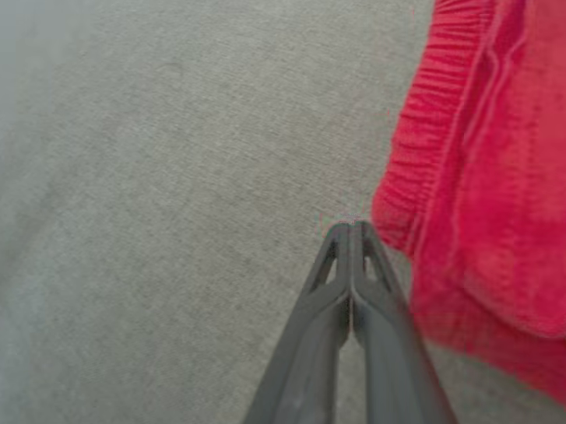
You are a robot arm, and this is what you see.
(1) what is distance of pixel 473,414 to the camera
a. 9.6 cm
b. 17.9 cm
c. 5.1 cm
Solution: a.
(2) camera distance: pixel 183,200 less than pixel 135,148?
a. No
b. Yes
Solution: b.
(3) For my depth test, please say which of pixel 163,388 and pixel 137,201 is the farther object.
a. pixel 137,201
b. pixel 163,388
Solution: a.
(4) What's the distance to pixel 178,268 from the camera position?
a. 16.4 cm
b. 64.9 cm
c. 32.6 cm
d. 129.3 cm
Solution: a.
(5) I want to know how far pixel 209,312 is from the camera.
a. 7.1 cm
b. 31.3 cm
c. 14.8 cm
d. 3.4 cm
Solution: c.
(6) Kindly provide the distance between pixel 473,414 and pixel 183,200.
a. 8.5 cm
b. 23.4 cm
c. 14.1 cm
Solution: c.
